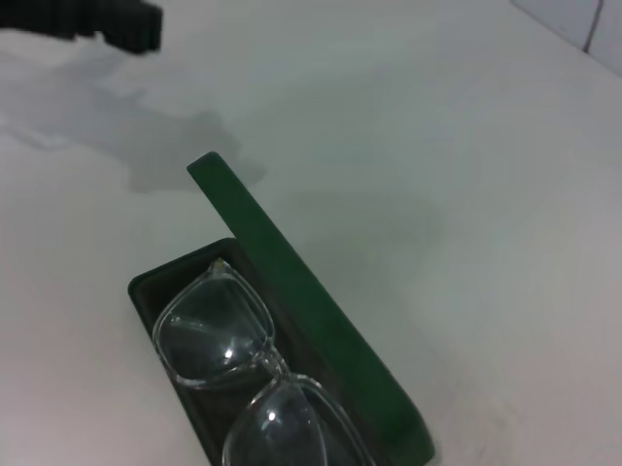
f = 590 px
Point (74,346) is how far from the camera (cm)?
27.0 cm.

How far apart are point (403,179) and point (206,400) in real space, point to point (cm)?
16.7 cm.

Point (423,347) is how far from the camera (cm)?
26.8 cm.

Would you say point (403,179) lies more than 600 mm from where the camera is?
No.

